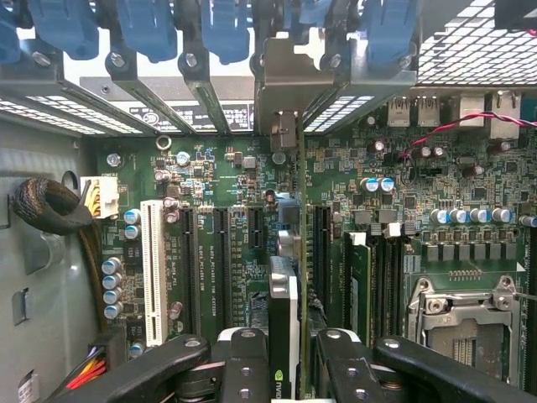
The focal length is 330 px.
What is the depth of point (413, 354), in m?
0.092
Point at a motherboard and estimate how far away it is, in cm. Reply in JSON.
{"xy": [420, 239], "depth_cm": 21.1}
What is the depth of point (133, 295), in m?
0.204
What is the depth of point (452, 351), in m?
0.214
